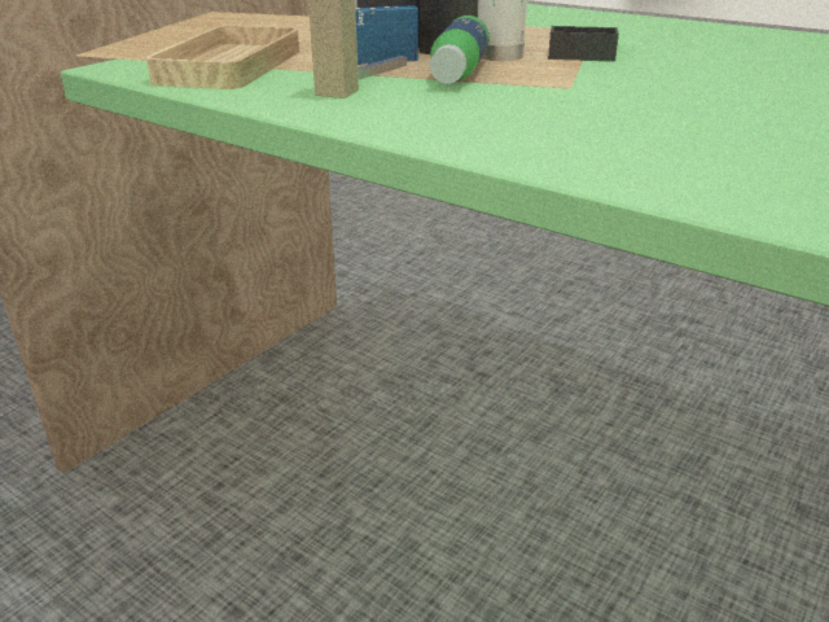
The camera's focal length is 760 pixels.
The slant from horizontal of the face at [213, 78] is 90°.
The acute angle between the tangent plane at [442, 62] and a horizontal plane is 90°.
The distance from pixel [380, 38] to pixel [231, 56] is 15.5 cm.
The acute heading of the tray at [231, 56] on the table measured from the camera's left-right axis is 78°.
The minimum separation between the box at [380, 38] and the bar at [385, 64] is 1.1 cm.
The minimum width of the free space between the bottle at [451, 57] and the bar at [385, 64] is 3.5 cm.
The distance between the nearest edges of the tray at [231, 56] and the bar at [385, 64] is 8.8 cm.
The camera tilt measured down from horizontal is 30°.
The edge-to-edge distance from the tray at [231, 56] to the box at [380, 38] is 5.6 cm.
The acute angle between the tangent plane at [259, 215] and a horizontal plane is 90°.
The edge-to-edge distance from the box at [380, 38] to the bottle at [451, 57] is 2.7 cm.
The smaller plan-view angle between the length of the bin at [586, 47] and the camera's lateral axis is 11°.
